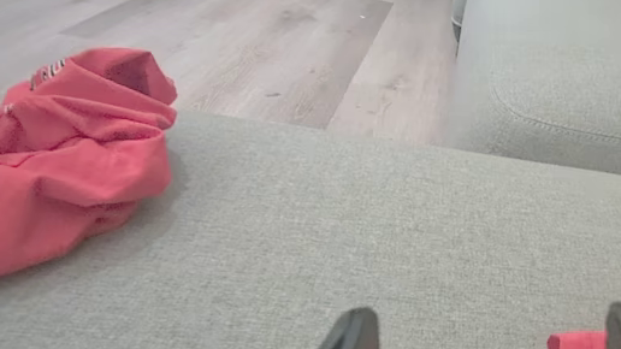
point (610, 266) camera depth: 290 millimetres
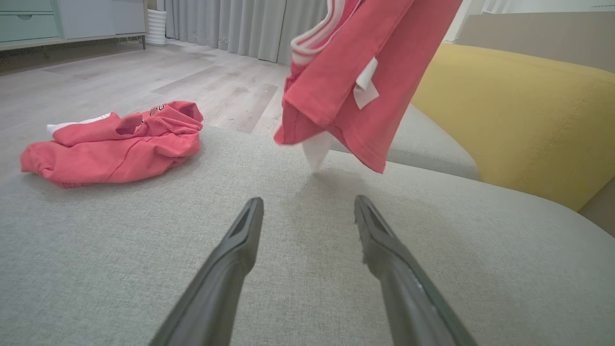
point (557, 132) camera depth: 581 millimetres
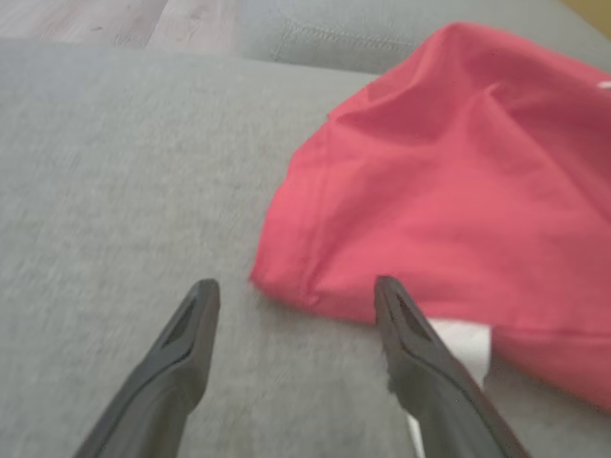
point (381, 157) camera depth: 157 millimetres
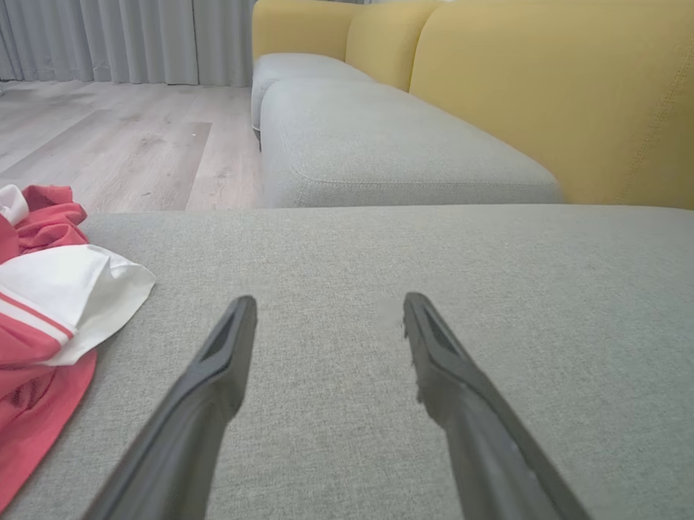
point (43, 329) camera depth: 191 millimetres
